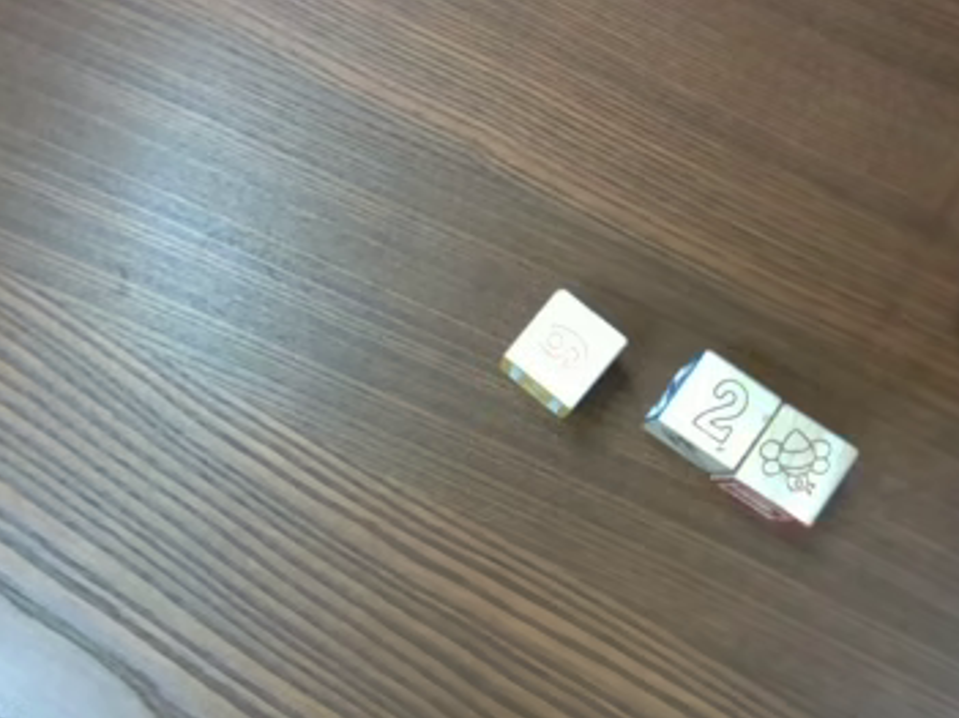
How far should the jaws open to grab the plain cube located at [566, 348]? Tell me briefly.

The breadth of the plain cube located at [566, 348] is about 2.8 cm.

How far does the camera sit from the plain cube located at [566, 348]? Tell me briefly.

The depth of the plain cube located at [566, 348] is 29.6 cm.

